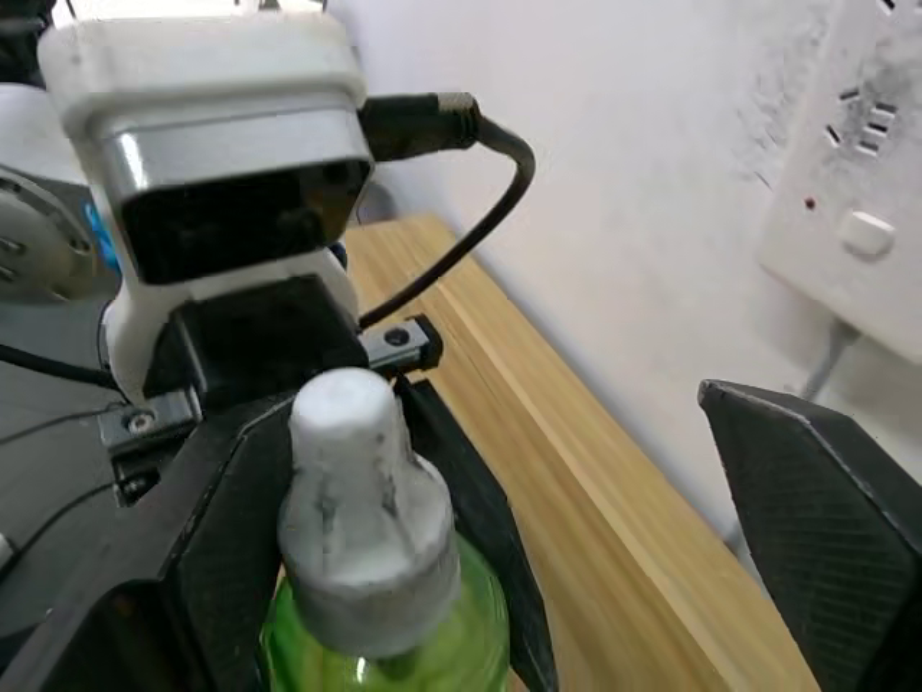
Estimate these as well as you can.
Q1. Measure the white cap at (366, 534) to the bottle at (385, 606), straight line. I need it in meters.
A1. Close to 0.011 meters.

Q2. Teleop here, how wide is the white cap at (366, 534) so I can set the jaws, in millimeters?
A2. Just about 25 millimeters.

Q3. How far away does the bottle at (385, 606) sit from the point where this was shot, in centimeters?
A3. About 7.8 centimeters from the camera.

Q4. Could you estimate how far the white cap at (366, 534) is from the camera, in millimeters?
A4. That's 77 millimeters.

